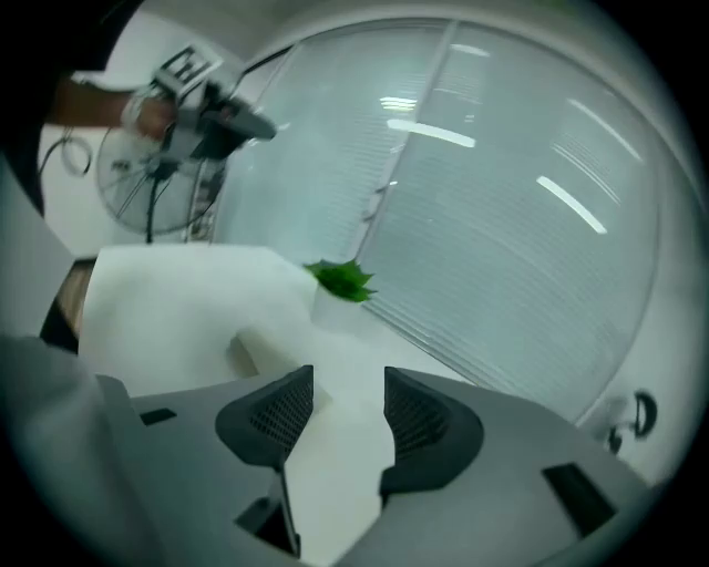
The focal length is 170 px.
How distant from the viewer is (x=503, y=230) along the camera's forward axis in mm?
358

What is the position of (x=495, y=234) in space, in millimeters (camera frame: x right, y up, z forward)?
(385, 134, 369)

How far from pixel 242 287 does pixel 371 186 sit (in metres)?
0.485

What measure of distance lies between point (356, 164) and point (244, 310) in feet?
1.833

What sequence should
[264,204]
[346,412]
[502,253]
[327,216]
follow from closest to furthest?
[346,412] < [502,253] < [327,216] < [264,204]

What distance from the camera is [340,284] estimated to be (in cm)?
32.3

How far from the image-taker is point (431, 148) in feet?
1.327

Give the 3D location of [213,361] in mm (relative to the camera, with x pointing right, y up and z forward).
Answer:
(-207, -115, 188)

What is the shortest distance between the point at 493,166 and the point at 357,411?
0.669 meters

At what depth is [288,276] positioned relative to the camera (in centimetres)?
56.0

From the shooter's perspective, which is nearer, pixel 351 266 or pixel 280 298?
pixel 351 266

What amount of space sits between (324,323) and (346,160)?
1.821ft

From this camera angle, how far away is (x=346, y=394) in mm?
237

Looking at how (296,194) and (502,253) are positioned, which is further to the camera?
(296,194)

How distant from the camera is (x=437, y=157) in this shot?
40.3cm

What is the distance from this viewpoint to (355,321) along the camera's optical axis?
0.456 m

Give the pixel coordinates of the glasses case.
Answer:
(266,342)

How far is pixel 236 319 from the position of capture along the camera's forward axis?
0.931ft
